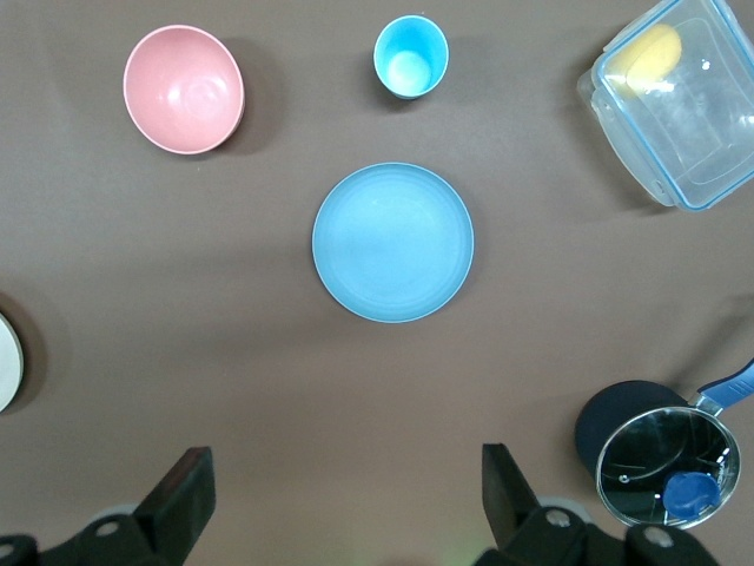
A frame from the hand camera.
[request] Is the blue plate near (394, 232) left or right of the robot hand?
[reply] right
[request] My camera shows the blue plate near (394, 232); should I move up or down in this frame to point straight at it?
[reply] up
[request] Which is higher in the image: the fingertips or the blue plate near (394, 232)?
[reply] the blue plate near (394, 232)
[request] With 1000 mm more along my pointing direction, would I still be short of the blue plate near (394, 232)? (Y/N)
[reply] N
